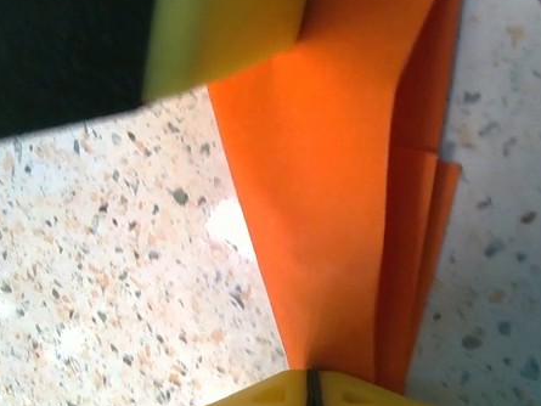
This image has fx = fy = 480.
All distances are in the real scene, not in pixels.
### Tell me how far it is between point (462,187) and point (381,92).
roughly 2.0 centimeters

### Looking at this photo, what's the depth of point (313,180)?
roughly 8.1 centimeters

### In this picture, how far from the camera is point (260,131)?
roughly 8.4 centimeters

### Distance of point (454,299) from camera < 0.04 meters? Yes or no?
no

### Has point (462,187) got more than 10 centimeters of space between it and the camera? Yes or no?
no

